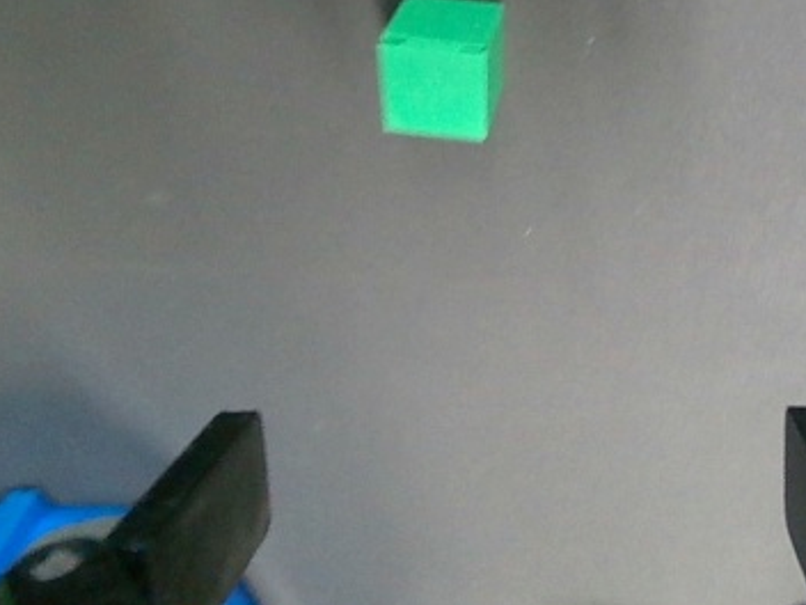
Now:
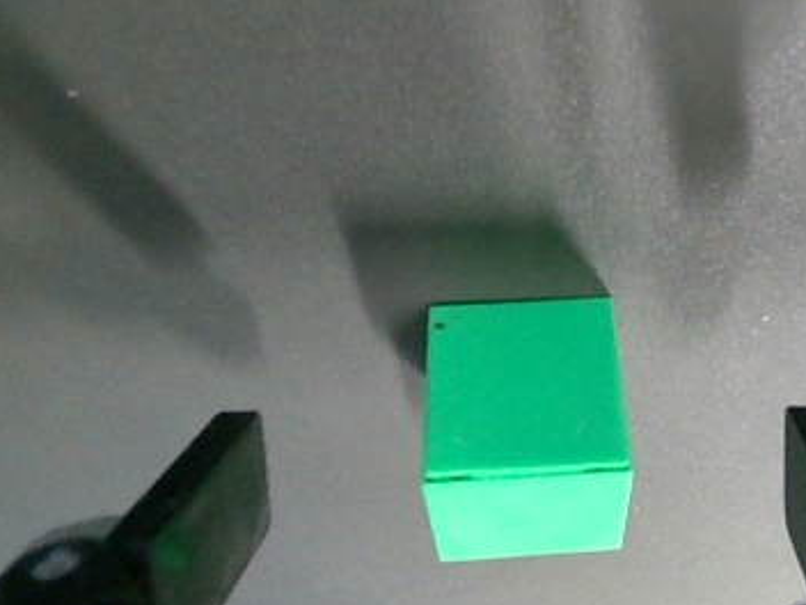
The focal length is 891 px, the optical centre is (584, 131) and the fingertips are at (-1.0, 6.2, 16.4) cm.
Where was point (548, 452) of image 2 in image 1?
[446, 39]
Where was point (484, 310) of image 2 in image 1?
[435, 0]
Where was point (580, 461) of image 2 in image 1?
[460, 41]
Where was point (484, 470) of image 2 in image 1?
[411, 37]
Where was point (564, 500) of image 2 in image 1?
[451, 72]
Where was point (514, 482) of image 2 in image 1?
[425, 48]
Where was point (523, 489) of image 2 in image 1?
[429, 55]
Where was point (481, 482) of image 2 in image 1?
[409, 43]
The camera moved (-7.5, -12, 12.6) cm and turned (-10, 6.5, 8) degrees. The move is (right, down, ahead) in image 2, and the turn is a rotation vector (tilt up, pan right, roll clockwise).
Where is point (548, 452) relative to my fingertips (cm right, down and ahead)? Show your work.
Match in image 1: (446, 39)
Lens distortion: small
Without the rotation = (446, 39) rotated by (10, -6.5, -8) degrees = (310, -98)
Parallax in y = -98 - 452 = -550 px
Pixels from centre = -98 - 131 = -229 px
Depth = (focal length * move down - pixels from centre * move ahead) / parallax = (891 * (-12) - (-229) * 12.6) / (-550) = (-10692 - (-2885.4)) / (-550) = -7806.6 / (-550) = 14.2 cm
Right of the camera = (x - centre x) * depth / focal length = (548 - 584) * 14.2 / 891 = -0.6 cm
Down from the camera = (y - centre y) * depth / focal length = (452 - 131) * 14.2 / 891 = 5.1 cm
From the fingertips = (right, down, depth) - fingertips = (-0.6, 5.1, 14.2) - (-1.0, 6.2, 16.4) = (0.4, -1.1, -2.2) cm
Would closing now pinch that exact spot? maybe
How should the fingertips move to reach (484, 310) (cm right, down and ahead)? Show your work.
Match in image 1: (435, 0)
Lens distortion: small
Without the rotation = (435, 0) rotated by (10, -6.5, -8) degrees = (291, -139)
Parallax in y = -139 - 310 = -449 px
Pixels from centre = -139 - 131 = -270 px
Depth = (focal length * move down - pixels from centre * move ahead) / parallax = (891 * (-12) - (-270) * 12.6) / (-449) = (-10692 - (-3402)) / (-449) = -7290 / (-449) = 16.2 cm
Right of the camera = (x - centre x) * depth / focal length = (484 - 584) * 16.2 / 891 = -1.8 cm
Down from the camera = (y - centre y) * depth / focal length = (310 - 131) * 16.2 / 891 = 3.3 cm
From the fingertips = (right, down, depth) - fingertips = (-1.8, 3.3, 16.2) - (-1.0, 6.2, 16.4) = (-0.8, -2.9, -0.2) cm
Would closing now pinch that exact spot? no
